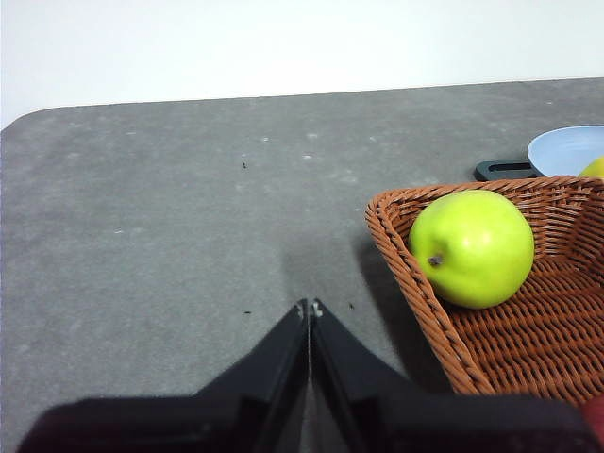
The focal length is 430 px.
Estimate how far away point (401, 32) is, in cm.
70.5
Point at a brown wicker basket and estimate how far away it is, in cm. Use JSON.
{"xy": [535, 343], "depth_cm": 25.7}
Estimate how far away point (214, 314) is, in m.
0.30
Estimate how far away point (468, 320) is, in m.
0.27
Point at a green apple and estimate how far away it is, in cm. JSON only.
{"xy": [470, 238], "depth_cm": 24.1}
